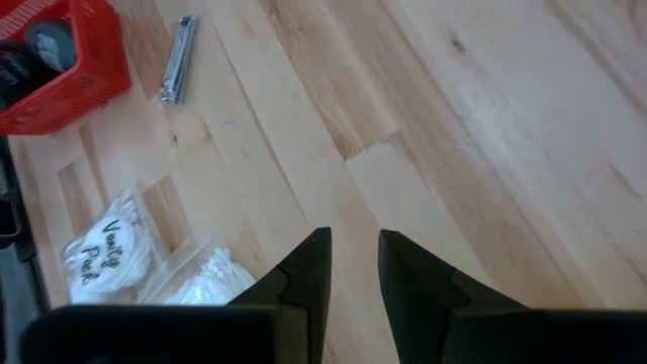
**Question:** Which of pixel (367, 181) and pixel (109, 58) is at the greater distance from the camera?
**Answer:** pixel (109, 58)

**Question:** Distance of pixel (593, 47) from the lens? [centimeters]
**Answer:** approx. 18.8 centimetres

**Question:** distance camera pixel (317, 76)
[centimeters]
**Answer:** approx. 24.4 centimetres

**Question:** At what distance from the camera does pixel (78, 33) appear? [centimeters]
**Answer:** approx. 25.3 centimetres

